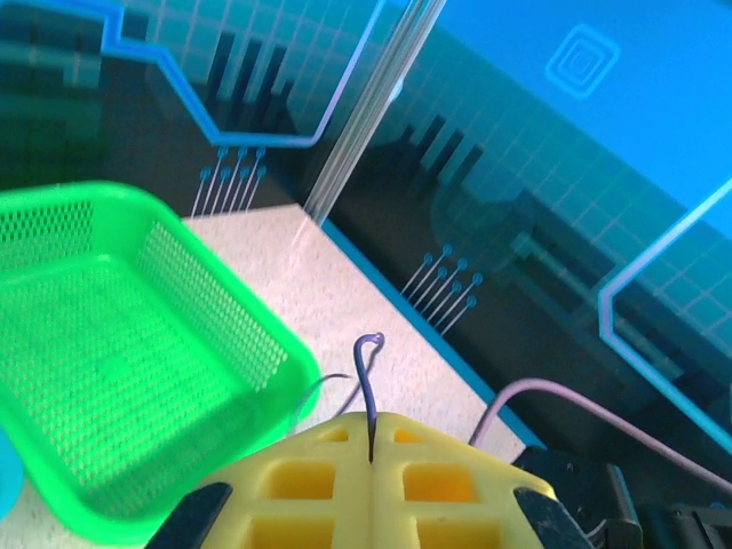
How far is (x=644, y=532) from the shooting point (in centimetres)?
28.9

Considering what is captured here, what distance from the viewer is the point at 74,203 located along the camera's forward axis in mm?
504

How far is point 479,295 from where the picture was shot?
30.21 inches

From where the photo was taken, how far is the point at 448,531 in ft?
0.192

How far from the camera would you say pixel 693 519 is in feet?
0.944

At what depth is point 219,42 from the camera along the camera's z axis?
537 mm

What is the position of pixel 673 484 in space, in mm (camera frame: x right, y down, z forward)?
(446, 306, 640)

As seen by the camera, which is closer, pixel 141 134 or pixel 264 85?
pixel 141 134

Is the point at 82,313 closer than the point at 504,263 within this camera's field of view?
Yes

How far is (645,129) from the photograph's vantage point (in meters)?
0.575

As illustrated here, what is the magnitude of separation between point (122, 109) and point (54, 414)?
34.0cm

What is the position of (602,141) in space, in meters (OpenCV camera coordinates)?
(0.326, -0.183, 0.608)

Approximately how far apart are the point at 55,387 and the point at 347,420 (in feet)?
1.536

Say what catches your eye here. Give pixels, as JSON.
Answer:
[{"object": "purplish strand", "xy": [367, 383]}]

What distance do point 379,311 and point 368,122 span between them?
0.344 m

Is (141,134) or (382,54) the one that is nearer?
(141,134)

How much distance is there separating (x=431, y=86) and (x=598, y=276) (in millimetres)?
402

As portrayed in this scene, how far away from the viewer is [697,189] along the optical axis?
21.94 inches
